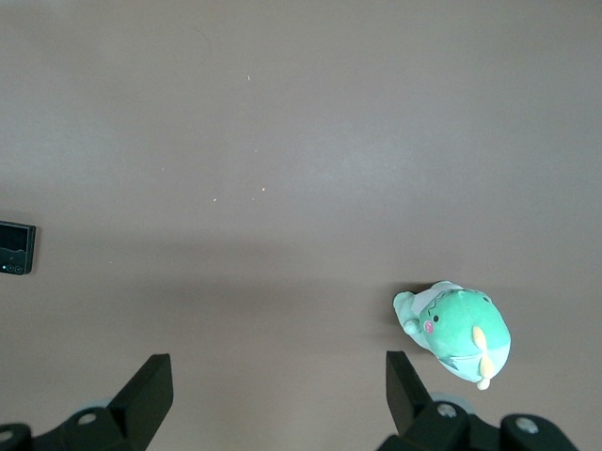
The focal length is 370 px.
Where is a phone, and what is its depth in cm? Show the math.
Location: (16, 248)
Opposite edges: (13, 273), (18, 224)
Apparent size = sqrt((18 - 13)^2 + (273 - 224)^2) = 49 px
Real size ≈ 8.4 cm
Depth = focal length * real size / apparent size = 370 * 8.4 / 49 = 63.4 cm
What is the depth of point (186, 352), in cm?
61.9
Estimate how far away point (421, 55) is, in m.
0.572
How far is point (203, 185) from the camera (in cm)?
59.5
